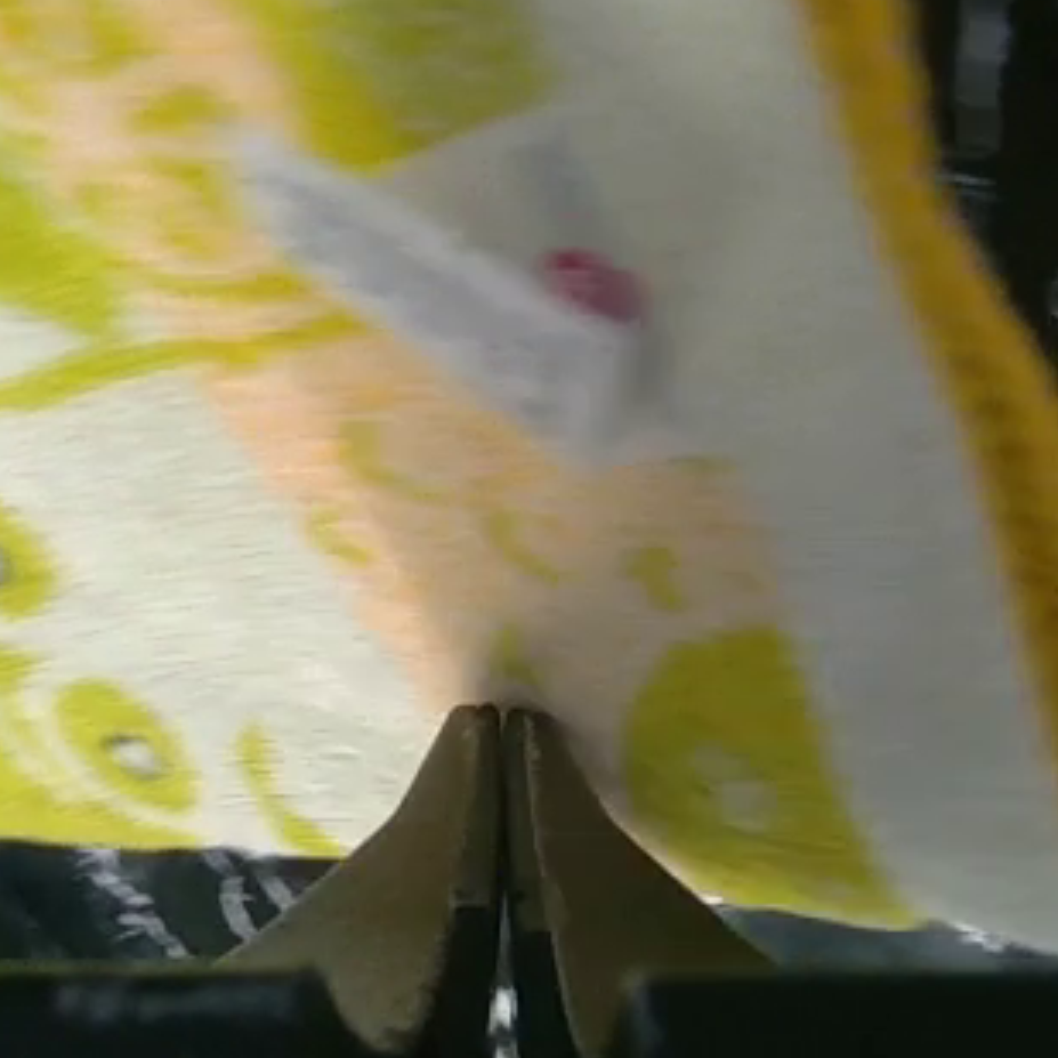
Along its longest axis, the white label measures 4 cm.
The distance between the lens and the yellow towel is 12 cm.
